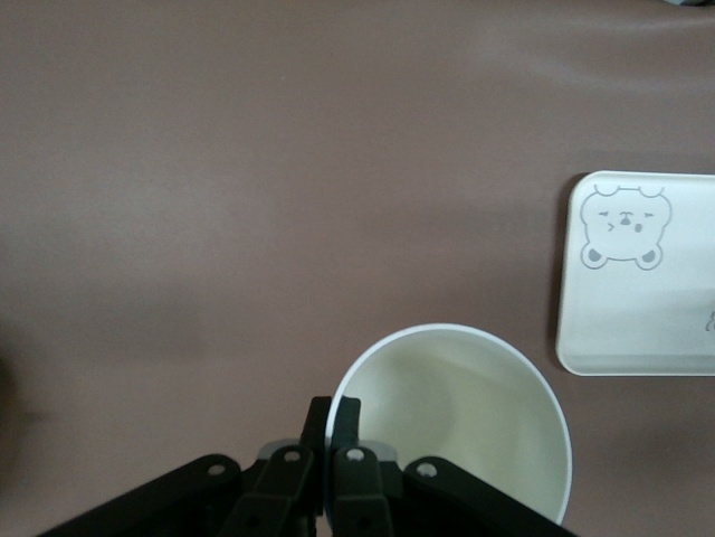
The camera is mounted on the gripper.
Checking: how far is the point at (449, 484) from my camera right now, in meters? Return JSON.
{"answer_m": 0.103}

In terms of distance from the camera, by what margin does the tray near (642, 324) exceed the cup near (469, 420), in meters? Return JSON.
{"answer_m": 0.284}

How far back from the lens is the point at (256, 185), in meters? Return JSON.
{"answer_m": 0.436}

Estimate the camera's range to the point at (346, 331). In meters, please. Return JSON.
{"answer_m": 0.462}

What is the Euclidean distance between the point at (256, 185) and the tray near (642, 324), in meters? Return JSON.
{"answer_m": 0.447}

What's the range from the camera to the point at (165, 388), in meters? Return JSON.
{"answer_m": 0.458}

